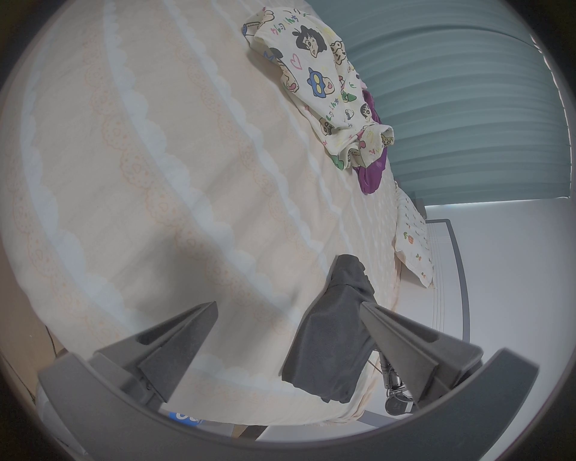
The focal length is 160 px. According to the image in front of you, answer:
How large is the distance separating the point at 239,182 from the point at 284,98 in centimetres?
14.0

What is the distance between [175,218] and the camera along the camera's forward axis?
0.270 ft

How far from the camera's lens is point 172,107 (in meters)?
0.076

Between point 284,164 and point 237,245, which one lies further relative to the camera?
point 284,164

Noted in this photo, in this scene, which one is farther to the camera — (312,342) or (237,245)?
(312,342)

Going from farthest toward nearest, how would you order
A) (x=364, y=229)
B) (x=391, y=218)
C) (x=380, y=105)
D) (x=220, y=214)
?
(x=380, y=105) → (x=391, y=218) → (x=364, y=229) → (x=220, y=214)

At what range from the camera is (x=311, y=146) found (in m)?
0.194

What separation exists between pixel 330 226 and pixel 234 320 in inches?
6.68

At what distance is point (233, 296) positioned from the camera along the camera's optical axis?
107mm

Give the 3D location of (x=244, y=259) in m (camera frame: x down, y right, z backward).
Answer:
(0.023, -0.034, -0.117)

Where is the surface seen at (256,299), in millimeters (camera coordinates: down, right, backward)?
(57, -26, -122)

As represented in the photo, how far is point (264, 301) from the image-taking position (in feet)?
0.419

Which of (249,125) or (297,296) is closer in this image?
(249,125)

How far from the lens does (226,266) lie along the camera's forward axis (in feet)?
0.347

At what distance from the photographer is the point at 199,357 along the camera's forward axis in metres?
0.081

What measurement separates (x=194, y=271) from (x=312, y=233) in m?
0.133

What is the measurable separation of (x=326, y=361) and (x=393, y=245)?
698 mm

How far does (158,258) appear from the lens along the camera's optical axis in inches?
2.88

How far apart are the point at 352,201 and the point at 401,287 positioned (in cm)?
85.9

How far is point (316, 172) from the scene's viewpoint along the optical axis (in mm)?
200

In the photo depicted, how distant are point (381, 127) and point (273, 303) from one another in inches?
11.48

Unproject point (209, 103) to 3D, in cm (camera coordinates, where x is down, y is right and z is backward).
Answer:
(-10.3, -6.4, -9.6)

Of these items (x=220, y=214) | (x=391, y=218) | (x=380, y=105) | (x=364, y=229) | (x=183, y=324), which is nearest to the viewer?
(x=183, y=324)
